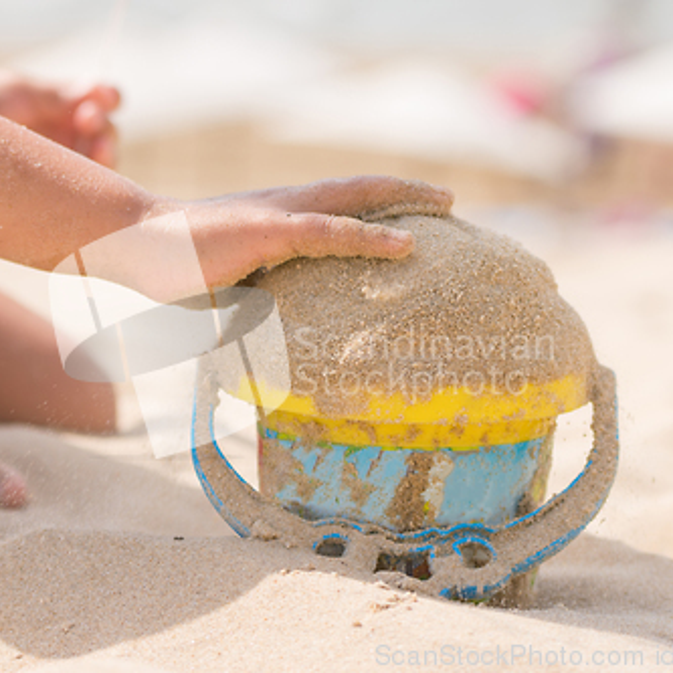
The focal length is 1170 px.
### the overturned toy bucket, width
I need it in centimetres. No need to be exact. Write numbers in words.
fourteen centimetres

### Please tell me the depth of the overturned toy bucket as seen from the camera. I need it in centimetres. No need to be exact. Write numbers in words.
forty centimetres

